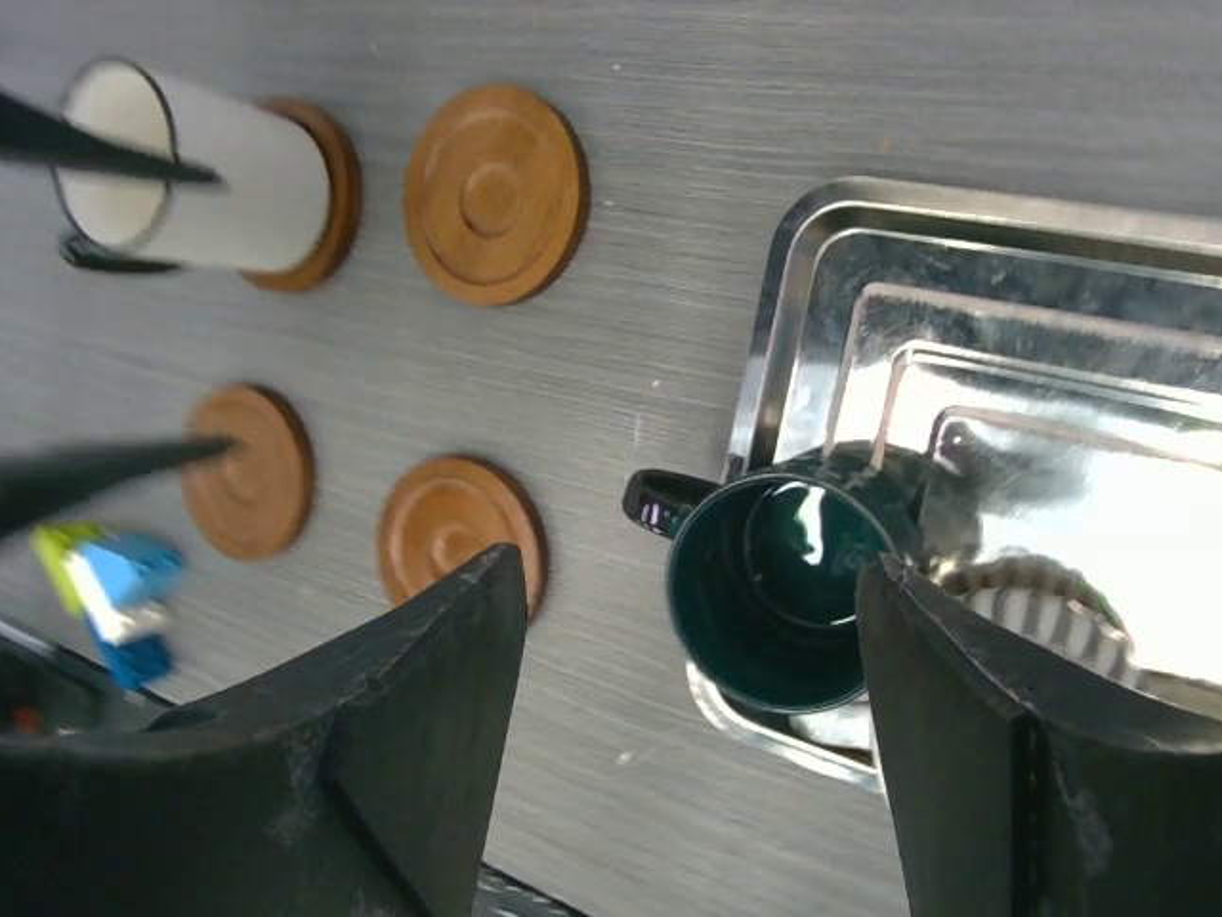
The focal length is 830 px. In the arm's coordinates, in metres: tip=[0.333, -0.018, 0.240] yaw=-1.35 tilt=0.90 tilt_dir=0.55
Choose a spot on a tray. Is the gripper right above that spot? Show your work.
Tray: pixel (1129, 363)
Spot straight below the gripper: (874, 496)
Error right in the image ≈ 0.091 m
Error up in the image ≈ 0.050 m
Image right, in the arm's axes = (cos(yaw), sin(yaw)) = (cos(-1.35), sin(-1.35)) = (0.219, -0.976)
Image up, in the arm's axes = (-sin(yaw), cos(yaw)) = (0.976, 0.219)
Move = error right · image right + error up · image up = 0.091 · (0.219, -0.976) + 0.050 · (0.976, 0.219) = (0.069, -0.078) m
Goal = tip + move = (0.333, -0.018) + (0.069, -0.078) = (0.402, -0.096) m
Length of the move = √(0.069² + (-0.078)²) = 0.104 m
Lined up (within 0.02 m)? 0.104 ≥ 0.02, so no
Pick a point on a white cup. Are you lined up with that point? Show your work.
White cup: pixel (241, 224)
Spot straight below the gripper: (874, 496)
Error right in the image ≈ -0.318 m
Error up in the image ≈ 0.131 m
Image right, in the arm's axes = (cos(yaw), sin(yaw)) = (cos(-1.35), sin(-1.35)) = (0.219, -0.976)
Image up, in the arm's axes = (-sin(yaw), cos(yaw)) = (0.976, 0.219)
Move = error right · image right + error up · image up = -0.318 · (0.219, -0.976) + 0.131 · (0.976, 0.219) = (0.058, 0.339) m
Goal = tip + move = (0.333, -0.018) + (0.058, 0.339) = (0.391, 0.321) m
Length of the move = √(0.058² + 0.339²) = 0.344 m
Lined up (within 0.02 m)? 0.344 ≥ 0.02, so no
